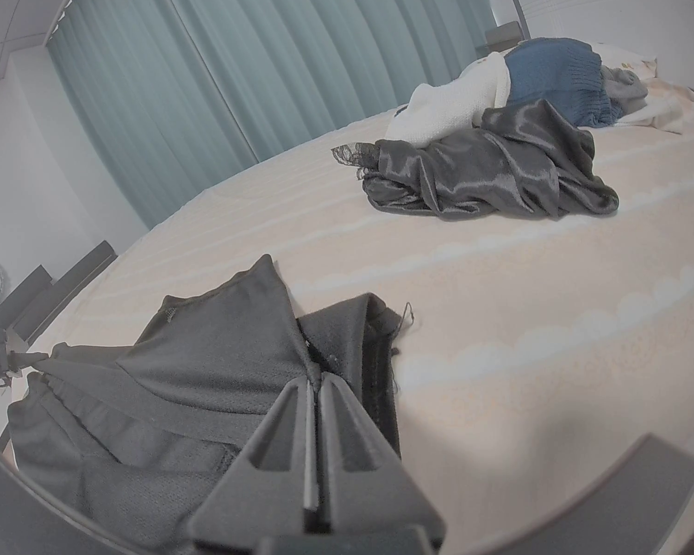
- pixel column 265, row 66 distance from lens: 107.6 centimetres.
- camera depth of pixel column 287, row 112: 127.5 centimetres.
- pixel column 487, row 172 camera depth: 15.9 centimetres.
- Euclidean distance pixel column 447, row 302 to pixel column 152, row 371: 20.1 centimetres.
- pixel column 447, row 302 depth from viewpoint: 13.2 centimetres.
